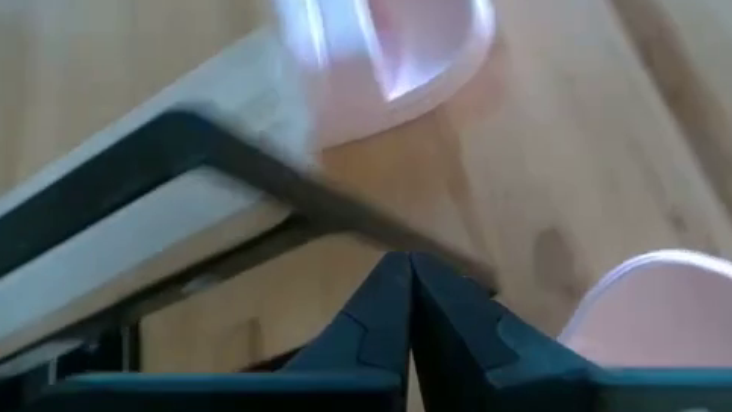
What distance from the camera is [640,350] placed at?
7.40 inches

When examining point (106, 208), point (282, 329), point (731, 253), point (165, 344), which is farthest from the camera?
point (165, 344)

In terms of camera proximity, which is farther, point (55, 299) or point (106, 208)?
point (55, 299)

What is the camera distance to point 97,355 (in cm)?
28.4

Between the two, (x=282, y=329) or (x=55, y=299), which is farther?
(x=282, y=329)

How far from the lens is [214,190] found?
10.0cm

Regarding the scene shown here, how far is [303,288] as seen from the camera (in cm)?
26.6

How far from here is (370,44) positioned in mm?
223

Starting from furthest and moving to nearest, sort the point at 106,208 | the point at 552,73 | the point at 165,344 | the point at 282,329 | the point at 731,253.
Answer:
1. the point at 165,344
2. the point at 282,329
3. the point at 552,73
4. the point at 731,253
5. the point at 106,208

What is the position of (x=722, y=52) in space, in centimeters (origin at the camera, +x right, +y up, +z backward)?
(14.9, 6.4, -20.1)

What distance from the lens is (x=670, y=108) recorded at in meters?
0.205

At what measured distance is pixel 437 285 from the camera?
8.6 centimetres

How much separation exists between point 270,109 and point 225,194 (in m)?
0.020

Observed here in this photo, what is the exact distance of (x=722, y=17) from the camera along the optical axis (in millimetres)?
204

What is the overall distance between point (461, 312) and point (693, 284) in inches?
5.90

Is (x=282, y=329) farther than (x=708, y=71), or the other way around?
(x=282, y=329)

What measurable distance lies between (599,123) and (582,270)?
0.066 meters

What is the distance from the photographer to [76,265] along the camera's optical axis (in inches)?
4.54

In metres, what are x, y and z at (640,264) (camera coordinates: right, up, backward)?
(0.096, -0.020, -0.172)

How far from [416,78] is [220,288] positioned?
165 millimetres

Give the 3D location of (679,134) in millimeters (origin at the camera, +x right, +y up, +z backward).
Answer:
(130, 30, -201)

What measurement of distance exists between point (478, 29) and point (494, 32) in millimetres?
23

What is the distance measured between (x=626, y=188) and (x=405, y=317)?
169mm
